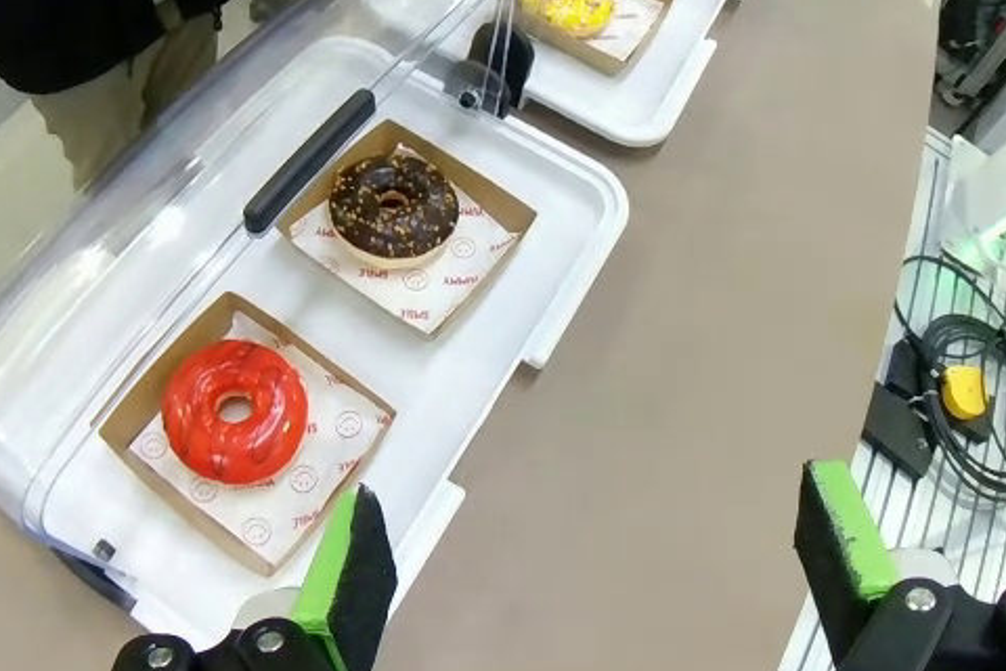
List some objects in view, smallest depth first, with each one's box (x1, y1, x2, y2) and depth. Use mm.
1. red donut: [161, 340, 308, 484]; 423 mm
2. brown cardboard box: [99, 294, 396, 575]; 439 mm
3. white tray: [10, 38, 627, 648]; 499 mm
4. chocolate donut: [329, 153, 459, 268]; 527 mm
5. brown cardboard box: [275, 122, 537, 338]; 566 mm

